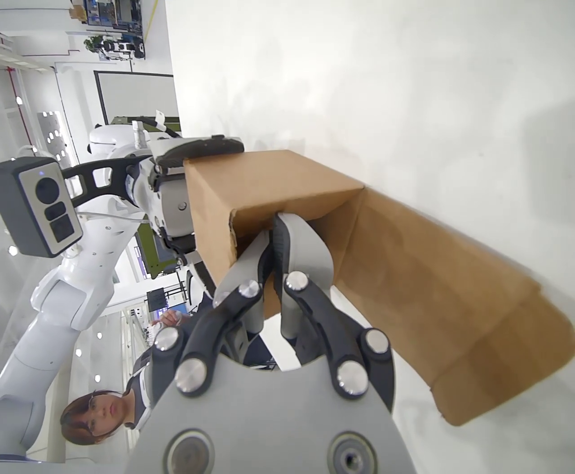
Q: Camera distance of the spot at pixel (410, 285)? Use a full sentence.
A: The distance between the camera and the spot at pixel (410, 285) comes out to 98 mm.
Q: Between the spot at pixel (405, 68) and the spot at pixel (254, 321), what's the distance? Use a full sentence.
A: Measured in 3D, the distance from the spot at pixel (405, 68) to the spot at pixel (254, 321) is 120 mm.
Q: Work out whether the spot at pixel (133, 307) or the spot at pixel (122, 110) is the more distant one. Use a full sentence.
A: Between the spot at pixel (133, 307) and the spot at pixel (122, 110), the greater distance from the camera belongs to the spot at pixel (133, 307).
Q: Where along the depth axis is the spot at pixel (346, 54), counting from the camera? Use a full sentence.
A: From where the picture was taken, the spot at pixel (346, 54) is about 105 mm away.
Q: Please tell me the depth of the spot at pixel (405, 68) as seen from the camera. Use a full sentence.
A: The spot at pixel (405, 68) appears at a camera distance of 83 mm.
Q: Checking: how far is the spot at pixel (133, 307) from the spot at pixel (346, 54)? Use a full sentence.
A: Between the spot at pixel (133, 307) and the spot at pixel (346, 54), the distance is 7483 mm.
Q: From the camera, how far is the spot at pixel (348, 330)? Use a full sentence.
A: From the lens, the spot at pixel (348, 330) is about 68 mm away.
